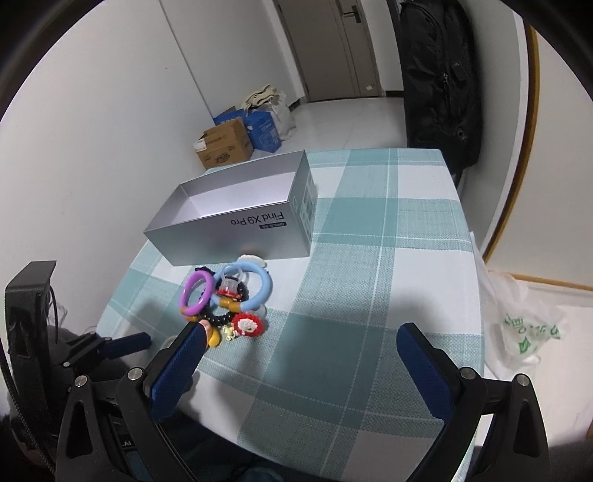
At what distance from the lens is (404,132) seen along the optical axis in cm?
120.2

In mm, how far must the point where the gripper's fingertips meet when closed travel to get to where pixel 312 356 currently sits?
37

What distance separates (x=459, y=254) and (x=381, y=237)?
73 mm

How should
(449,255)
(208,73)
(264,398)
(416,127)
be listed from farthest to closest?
(208,73)
(416,127)
(449,255)
(264,398)

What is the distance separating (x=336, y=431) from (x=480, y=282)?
1.375 ft

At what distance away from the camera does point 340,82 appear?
6.058ft

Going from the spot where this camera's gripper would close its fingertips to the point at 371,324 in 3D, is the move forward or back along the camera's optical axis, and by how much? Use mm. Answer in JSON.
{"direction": "forward", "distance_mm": 21}

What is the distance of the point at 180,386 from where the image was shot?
70 millimetres

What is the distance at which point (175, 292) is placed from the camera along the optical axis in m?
0.225

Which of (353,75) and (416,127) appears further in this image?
(353,75)

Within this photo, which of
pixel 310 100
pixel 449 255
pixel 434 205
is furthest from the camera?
pixel 310 100

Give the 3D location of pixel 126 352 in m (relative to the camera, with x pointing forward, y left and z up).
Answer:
(0.158, 0.171, -0.092)

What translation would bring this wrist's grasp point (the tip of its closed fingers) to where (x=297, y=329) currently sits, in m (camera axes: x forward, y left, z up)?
(0.035, 0.005, -0.017)

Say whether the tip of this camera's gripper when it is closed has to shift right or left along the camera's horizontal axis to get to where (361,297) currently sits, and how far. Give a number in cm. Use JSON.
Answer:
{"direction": "right", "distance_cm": 4.3}

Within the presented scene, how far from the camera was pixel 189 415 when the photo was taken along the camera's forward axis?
13.2cm

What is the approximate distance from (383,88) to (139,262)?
249.6 cm

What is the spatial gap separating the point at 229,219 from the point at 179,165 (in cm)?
113.3

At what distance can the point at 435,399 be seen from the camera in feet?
0.195

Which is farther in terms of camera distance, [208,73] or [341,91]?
[341,91]

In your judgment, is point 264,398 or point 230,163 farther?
point 230,163

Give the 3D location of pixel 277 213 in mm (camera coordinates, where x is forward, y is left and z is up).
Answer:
(172, 19, 33)

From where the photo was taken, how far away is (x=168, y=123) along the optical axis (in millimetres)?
887

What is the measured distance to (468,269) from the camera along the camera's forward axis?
0.149 meters

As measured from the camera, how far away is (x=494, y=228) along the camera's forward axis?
0.322 m

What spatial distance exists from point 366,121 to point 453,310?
1.702 meters

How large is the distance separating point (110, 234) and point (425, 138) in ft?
3.834

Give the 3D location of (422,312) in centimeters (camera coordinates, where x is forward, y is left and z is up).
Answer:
(14.3, -8.5, -3.9)
